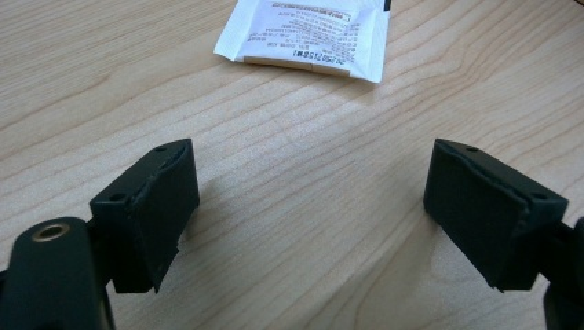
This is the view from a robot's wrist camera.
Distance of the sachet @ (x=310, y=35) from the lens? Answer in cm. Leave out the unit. 12.5
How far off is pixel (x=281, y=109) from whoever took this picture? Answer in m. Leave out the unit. 0.118
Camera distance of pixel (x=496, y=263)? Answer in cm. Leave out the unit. 6.7
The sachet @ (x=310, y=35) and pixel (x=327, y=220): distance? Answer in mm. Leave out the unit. 78
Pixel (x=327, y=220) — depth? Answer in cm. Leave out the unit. 10.1
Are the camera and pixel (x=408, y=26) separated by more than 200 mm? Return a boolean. False
